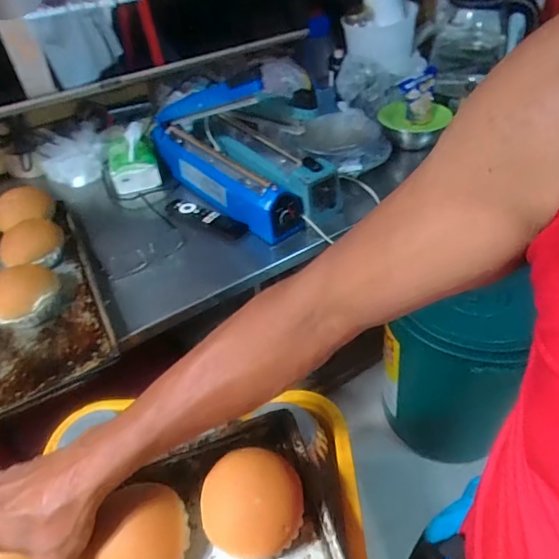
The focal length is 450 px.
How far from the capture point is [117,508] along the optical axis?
1.273 ft

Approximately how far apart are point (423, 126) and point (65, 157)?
2.447 ft

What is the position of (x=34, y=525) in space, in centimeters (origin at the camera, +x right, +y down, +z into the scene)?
(-18.2, 18.3, 33.4)

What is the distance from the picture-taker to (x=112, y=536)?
1.230ft

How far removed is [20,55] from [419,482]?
1312mm

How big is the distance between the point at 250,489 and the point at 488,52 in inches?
41.41

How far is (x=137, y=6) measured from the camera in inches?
35.65

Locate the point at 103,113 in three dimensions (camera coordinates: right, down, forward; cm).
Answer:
(-39.5, -37.1, 100.6)

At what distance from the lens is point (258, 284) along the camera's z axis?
28.33 inches

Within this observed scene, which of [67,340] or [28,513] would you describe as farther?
[67,340]

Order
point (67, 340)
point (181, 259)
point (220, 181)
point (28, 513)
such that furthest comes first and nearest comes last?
point (220, 181) > point (181, 259) > point (67, 340) > point (28, 513)

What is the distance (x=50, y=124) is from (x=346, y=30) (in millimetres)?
691

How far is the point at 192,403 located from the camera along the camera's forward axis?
34.9 centimetres

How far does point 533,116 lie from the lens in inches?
7.37

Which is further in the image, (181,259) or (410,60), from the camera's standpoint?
(410,60)

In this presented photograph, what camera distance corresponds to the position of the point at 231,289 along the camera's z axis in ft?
2.316

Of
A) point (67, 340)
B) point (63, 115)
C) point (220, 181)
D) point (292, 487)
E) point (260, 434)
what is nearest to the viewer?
point (292, 487)

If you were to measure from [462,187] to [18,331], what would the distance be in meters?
0.639

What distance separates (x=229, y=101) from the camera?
0.703m

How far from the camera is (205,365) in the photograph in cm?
35.2

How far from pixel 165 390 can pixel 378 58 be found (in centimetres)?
93.1

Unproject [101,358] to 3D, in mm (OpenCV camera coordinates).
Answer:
(-230, 102, 581)

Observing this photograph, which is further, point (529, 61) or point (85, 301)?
point (85, 301)
